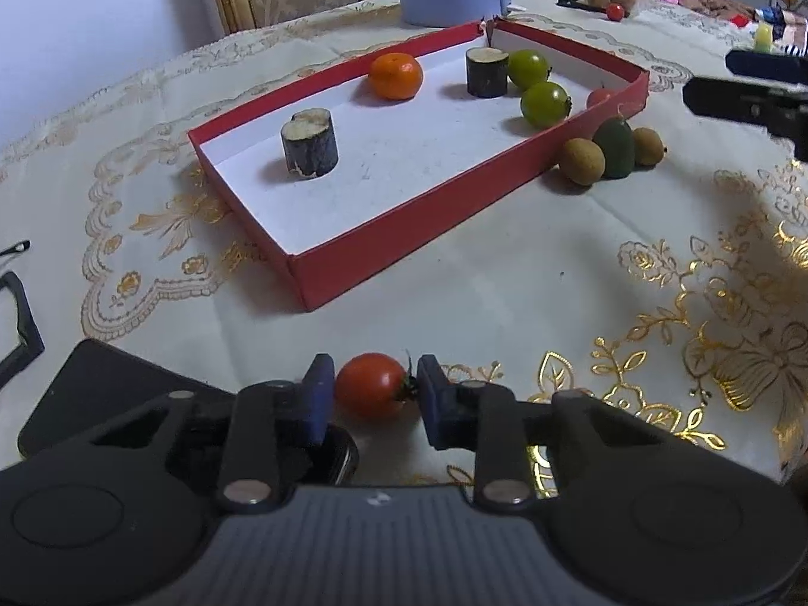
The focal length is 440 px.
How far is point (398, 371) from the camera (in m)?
0.15
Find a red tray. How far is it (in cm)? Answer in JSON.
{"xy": [403, 232], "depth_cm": 20.7}
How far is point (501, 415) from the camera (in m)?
0.09
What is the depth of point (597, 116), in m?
0.25
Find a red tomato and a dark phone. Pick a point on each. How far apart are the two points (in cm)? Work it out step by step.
Red tomato: at (371, 385), depth: about 14.2 cm
Dark phone: at (111, 393), depth: about 17.1 cm
Gap in the image plane: about 12.2 cm
Depth gap = 17.1 - 14.2 = 2.9 cm
Total distance = sqrt(gap in the image plane^2 + depth gap^2) = sqrt(12.2^2 + 2.9^2) = 12.5 cm
